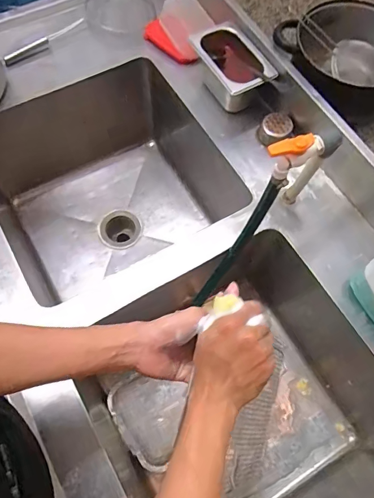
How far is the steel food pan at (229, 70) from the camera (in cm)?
84.2
